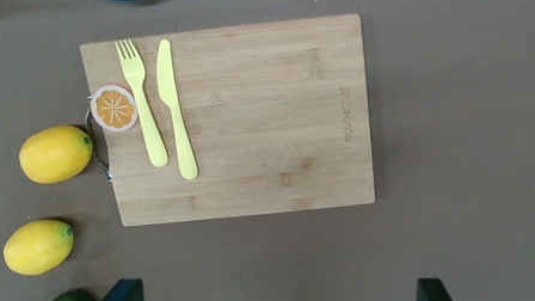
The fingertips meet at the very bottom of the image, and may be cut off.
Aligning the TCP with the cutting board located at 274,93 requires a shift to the left.
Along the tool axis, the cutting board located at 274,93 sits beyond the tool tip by 39.4 cm.
